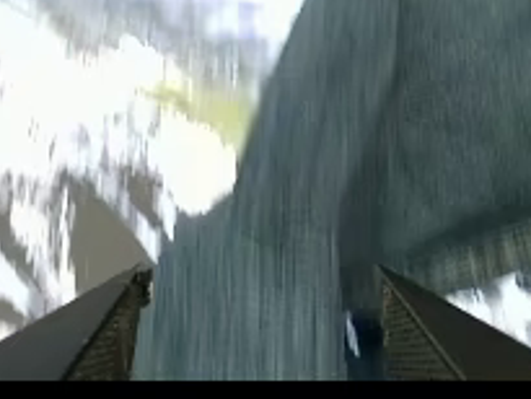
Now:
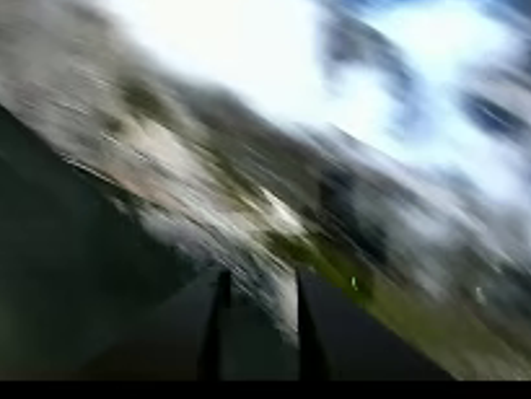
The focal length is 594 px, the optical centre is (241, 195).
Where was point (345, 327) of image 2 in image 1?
on the gripper
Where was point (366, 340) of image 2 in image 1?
on the gripper
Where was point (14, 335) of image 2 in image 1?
out of view
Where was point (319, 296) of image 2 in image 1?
on the gripper
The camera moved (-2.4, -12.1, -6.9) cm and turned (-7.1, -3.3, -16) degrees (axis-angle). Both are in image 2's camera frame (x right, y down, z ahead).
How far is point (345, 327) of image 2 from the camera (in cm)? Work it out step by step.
In image 1: it moves with the camera, so can't triangulate
Depth ≈ 12.7 cm
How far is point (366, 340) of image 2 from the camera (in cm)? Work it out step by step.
In image 1: it moves with the camera, so can't triangulate
Depth ≈ 12.0 cm
